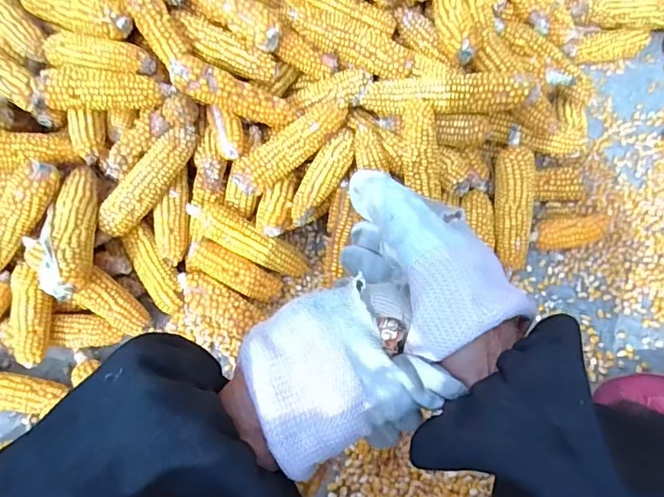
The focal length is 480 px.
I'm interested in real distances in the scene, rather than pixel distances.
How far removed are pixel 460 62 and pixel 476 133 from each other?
9.8 centimetres

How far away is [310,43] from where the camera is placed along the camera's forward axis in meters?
0.67

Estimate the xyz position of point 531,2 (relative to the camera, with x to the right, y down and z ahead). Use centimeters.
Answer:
(29.6, -36.5, 71.8)

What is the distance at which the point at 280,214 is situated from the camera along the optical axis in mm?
646

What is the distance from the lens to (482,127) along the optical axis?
2.152 ft

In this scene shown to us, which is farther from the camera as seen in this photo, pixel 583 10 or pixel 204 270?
pixel 583 10

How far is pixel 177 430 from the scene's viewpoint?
17.0cm

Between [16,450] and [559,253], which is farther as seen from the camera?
[559,253]

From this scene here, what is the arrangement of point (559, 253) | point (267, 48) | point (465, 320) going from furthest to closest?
1. point (559, 253)
2. point (267, 48)
3. point (465, 320)

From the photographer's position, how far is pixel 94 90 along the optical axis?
2.028 ft

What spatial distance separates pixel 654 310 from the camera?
0.67m

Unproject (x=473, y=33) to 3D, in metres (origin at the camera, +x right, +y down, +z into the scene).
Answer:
(0.191, -0.291, 0.654)

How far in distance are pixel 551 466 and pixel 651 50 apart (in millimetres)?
964

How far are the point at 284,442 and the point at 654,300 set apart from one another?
26.51 inches

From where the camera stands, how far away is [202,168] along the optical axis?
656 millimetres

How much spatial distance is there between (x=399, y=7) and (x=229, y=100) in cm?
30.9

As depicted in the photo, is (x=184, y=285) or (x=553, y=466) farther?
(x=184, y=285)

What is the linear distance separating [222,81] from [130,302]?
31.4 cm

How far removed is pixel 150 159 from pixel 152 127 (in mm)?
42

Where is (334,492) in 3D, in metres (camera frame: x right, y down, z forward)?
(0.003, 0.300, 0.596)

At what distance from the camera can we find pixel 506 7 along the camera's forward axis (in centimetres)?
75.1

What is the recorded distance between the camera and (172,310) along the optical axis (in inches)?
26.97

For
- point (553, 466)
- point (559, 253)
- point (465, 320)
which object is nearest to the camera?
point (553, 466)
